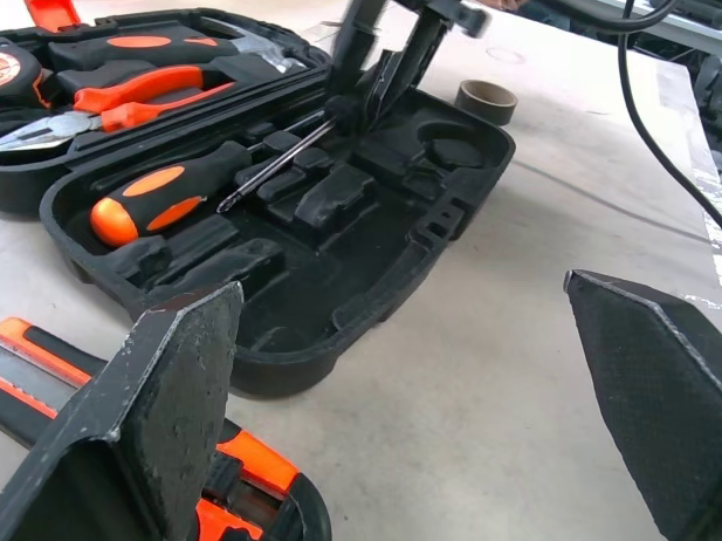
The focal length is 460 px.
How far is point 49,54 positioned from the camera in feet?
0.911

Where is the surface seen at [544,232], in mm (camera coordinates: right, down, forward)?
(106, -22, 265)

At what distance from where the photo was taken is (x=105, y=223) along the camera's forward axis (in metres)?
0.184

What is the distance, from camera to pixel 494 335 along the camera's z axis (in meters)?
0.198

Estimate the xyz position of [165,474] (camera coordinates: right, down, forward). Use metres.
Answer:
(-0.027, 0.028, 0.064)

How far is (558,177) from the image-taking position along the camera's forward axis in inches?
12.52

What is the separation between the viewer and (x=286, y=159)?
0.233m

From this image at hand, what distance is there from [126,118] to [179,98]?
0.143ft

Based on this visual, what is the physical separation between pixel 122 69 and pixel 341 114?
0.135 meters

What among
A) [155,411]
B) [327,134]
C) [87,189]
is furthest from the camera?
[327,134]

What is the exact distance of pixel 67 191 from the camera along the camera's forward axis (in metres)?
0.186

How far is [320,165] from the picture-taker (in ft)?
0.778

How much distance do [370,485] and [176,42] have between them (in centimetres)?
30.7

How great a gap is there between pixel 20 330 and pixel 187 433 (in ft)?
0.390

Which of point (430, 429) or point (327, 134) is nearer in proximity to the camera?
point (430, 429)

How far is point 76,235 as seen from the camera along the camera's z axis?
0.612 feet

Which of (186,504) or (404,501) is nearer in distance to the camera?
(186,504)

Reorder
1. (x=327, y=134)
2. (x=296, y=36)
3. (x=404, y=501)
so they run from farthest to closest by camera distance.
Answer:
(x=296, y=36) > (x=327, y=134) > (x=404, y=501)

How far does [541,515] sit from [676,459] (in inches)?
3.79

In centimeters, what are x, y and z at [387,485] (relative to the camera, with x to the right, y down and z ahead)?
(0.9, 6.7, 14.4)

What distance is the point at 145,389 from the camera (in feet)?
0.198

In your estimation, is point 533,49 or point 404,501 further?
point 533,49

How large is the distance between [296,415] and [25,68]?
23.6cm
